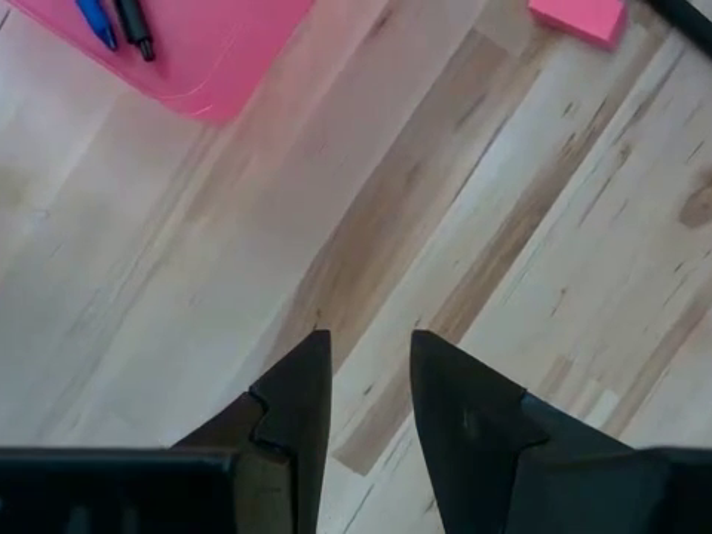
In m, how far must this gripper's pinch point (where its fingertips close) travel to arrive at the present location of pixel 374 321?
0.148

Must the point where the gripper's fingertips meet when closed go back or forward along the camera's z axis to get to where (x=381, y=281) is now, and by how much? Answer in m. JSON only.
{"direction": "forward", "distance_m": 0.147}

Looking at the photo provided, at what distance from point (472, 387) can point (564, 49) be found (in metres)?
0.243

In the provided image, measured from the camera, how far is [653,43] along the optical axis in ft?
0.851

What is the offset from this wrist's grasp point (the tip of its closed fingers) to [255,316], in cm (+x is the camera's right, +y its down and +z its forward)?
(-5.9, 0.7, 14.6)

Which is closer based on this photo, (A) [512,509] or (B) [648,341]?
(A) [512,509]

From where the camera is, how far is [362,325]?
25.7cm

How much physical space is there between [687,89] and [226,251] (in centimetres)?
25.9

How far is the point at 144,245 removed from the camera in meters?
0.253

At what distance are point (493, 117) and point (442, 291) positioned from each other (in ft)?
0.314

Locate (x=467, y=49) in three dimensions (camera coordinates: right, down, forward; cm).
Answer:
(5.9, -11.5, 25.7)

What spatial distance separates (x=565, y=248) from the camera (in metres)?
0.259

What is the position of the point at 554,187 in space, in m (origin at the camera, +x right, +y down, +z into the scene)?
(0.104, -0.042, 0.259)

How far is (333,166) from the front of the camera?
256mm

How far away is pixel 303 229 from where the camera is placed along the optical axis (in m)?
0.256

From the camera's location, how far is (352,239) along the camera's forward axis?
10.09 inches

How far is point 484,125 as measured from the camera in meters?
0.258

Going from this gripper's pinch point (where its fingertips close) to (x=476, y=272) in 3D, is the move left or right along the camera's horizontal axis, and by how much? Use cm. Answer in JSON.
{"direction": "right", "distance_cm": 5.9}

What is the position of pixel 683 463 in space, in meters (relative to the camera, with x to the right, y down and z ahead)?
(0.025, 0.015, 0.037)

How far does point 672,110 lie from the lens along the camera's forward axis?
0.852 ft

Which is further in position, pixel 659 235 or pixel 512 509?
pixel 659 235

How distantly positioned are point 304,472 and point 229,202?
207 millimetres

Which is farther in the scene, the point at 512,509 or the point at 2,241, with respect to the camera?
the point at 2,241

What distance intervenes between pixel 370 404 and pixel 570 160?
0.167 metres

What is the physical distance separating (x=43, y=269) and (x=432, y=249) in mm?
210
